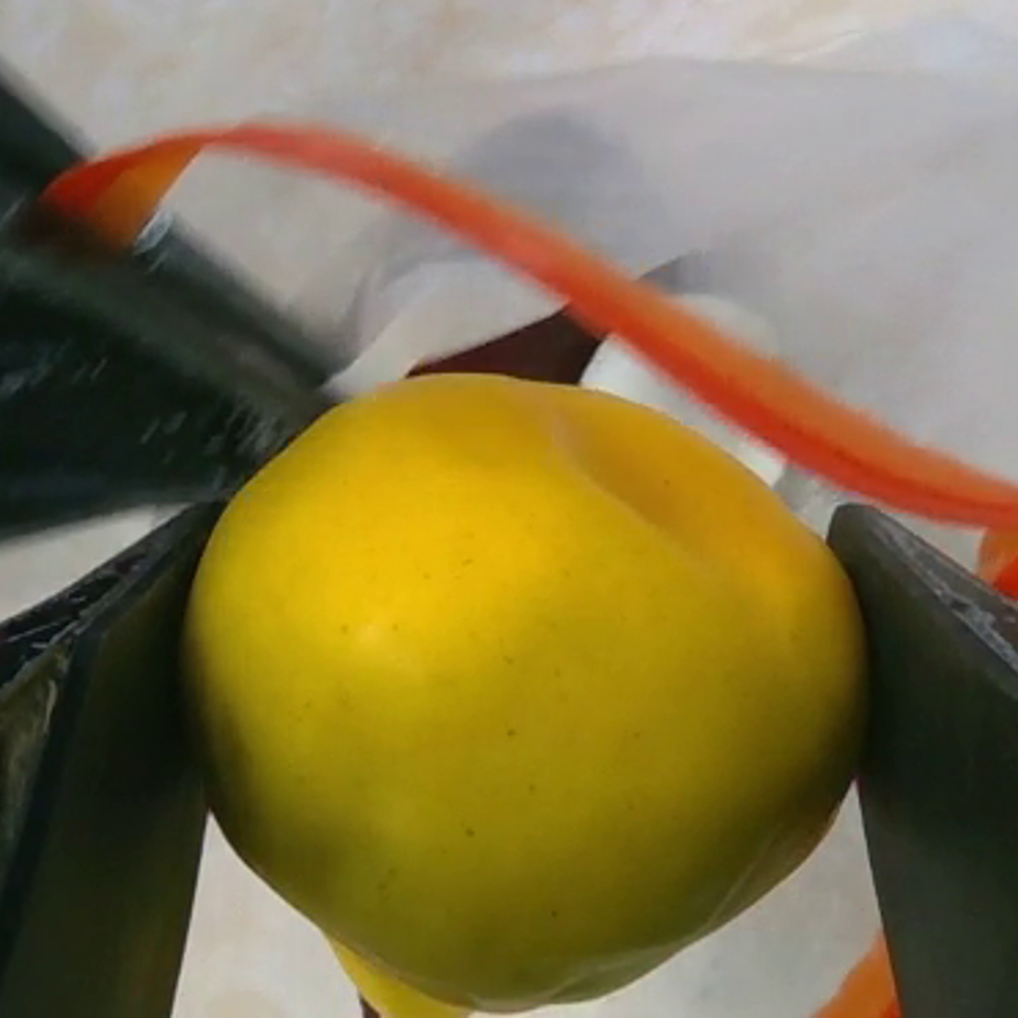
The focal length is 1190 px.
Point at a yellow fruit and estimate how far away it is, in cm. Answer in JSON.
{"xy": [528, 632], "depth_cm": 10.1}
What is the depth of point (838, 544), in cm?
14.2
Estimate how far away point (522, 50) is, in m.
0.395
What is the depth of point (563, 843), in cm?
9.8
